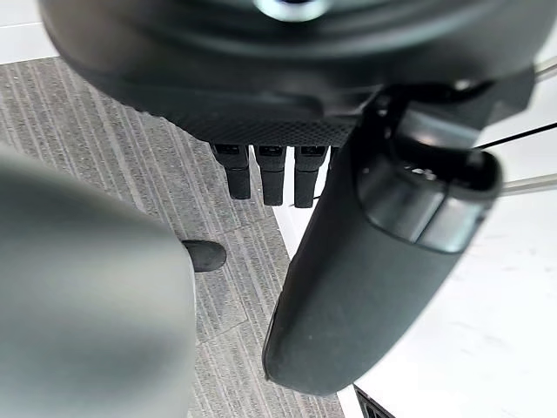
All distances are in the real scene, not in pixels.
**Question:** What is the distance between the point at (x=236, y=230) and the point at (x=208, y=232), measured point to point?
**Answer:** about 2.6 inches

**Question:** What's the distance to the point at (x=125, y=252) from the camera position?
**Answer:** about 4.9 inches

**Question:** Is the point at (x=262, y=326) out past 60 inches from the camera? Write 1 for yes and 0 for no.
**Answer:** 0

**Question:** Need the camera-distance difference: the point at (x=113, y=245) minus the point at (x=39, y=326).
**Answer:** about 1.7 inches

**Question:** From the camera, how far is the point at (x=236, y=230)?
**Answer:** about 25.1 inches

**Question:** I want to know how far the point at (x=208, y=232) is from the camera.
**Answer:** about 24.2 inches

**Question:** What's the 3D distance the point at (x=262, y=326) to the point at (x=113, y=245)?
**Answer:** about 23.0 inches

